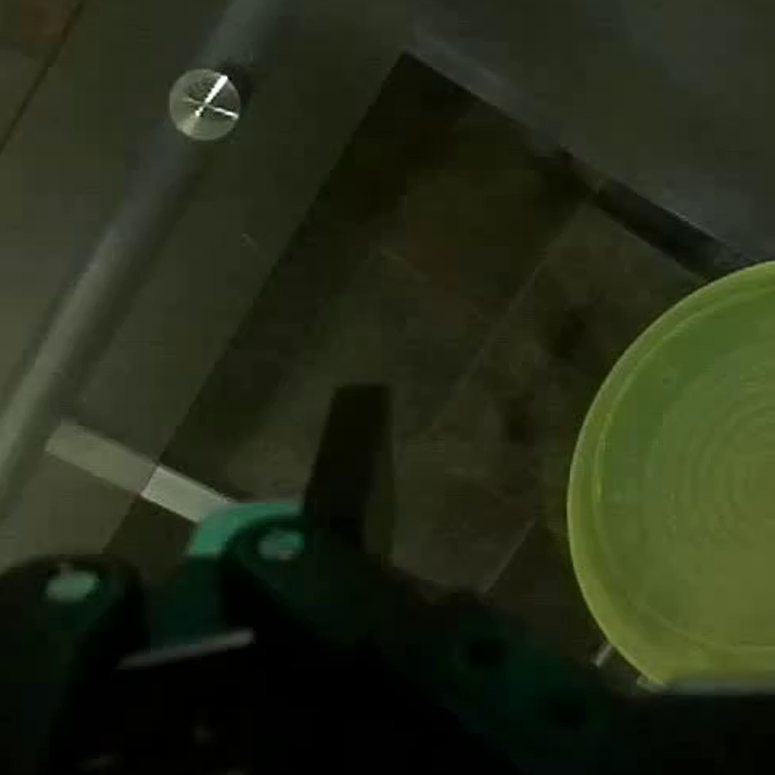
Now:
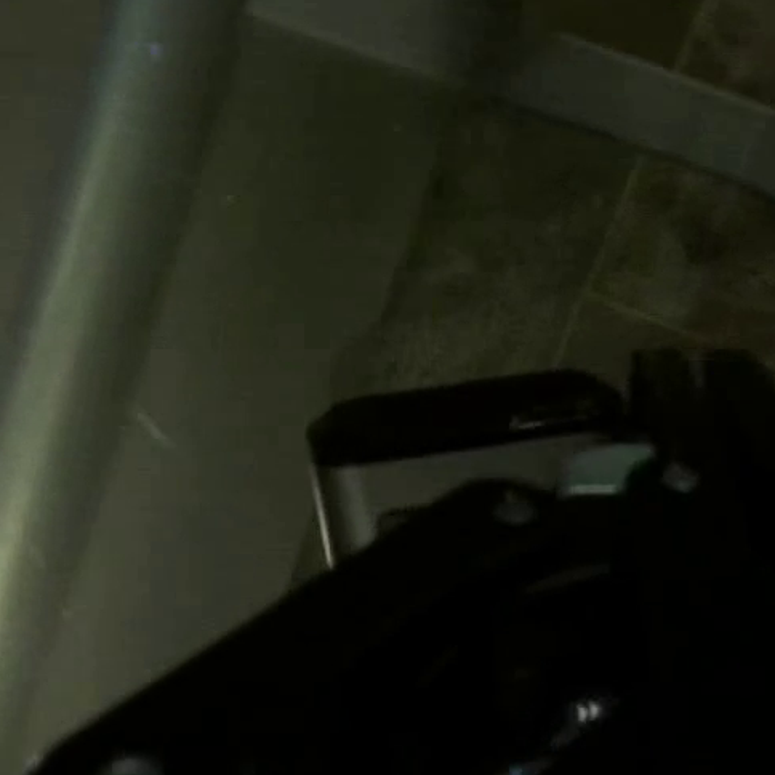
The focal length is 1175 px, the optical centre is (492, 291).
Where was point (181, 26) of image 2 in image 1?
[12, 453]
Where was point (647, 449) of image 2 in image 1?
on the gripper
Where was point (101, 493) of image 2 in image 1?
out of view
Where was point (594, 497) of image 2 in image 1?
on the gripper
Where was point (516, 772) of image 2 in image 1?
on the gripper
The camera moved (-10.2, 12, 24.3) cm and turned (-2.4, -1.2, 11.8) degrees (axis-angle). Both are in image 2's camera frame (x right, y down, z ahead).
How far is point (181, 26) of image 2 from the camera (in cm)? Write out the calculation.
In image 1: (12, 453)
Lens distortion: small
With the camera's turn undone = (12, 453) rotated by (2.4, 1.2, -11.8) degrees = (81, 493)
Shift in y = 493 - 26 = 467 px
Pixels from centre = 493 - 291 = 202 px
Depth = (focal length × move down - pixels from centre × move ahead) / shift = (1175 × 12 - 202 × 24.3) / 467 = (14100 - 4908.6) / 467 = 9191.4 / 467 = 19.7 cm
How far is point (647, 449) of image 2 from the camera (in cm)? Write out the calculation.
In image 1: it moves with the camera, so can't triangulate
Depth by eye ≈ 14.2 cm
